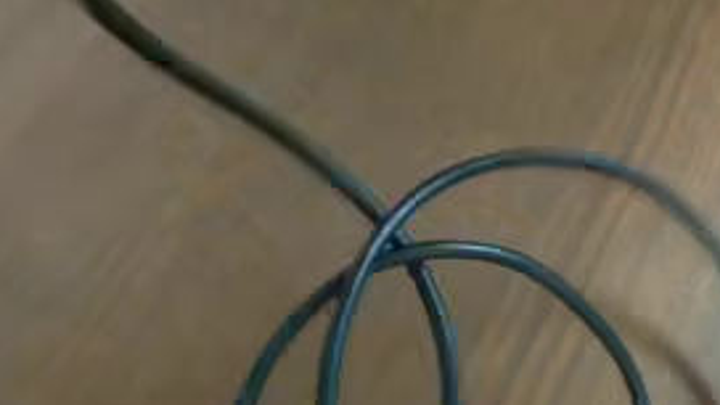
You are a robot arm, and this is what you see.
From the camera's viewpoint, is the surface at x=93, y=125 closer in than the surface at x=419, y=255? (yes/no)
No.
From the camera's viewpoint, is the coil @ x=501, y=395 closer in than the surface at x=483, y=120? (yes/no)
Yes.
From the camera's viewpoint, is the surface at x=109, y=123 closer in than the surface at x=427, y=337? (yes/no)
No.
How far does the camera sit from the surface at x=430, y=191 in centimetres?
36.9
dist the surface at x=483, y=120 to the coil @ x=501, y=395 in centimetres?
12.9
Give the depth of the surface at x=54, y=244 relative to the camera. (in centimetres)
38.6
